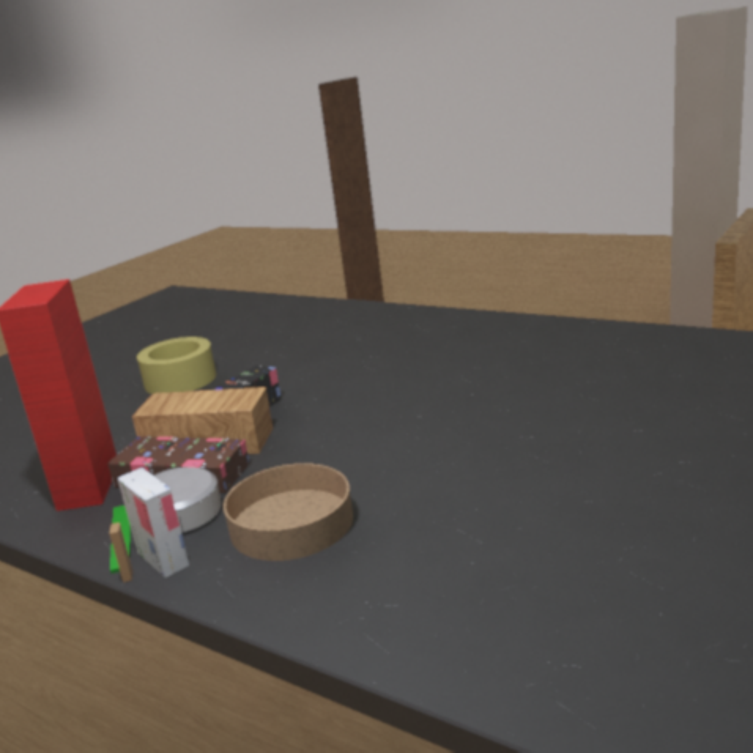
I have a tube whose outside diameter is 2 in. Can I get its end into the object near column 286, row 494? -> Yes
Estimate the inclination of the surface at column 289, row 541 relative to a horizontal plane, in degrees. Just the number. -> 90
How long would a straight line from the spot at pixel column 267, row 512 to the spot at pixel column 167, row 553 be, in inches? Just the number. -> 5
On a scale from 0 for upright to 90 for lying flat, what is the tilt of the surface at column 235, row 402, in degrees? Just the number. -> 89
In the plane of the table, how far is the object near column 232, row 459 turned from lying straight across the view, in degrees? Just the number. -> 16
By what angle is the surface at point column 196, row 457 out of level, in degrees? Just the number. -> 1
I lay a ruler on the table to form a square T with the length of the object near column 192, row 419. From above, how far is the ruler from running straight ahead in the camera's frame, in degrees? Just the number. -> 8
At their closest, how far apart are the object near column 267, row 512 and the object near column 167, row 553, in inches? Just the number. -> 2
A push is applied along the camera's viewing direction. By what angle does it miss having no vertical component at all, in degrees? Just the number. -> 22
